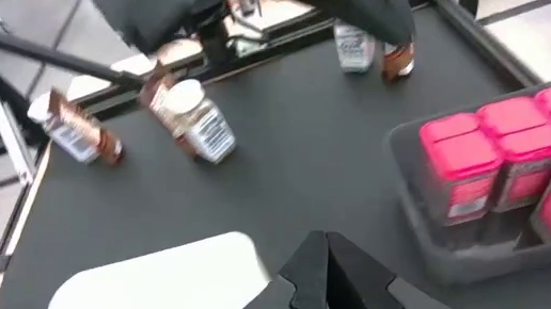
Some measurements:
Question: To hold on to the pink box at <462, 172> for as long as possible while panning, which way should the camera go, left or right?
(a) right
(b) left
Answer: a

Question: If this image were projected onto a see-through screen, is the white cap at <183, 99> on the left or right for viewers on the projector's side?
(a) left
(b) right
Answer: a

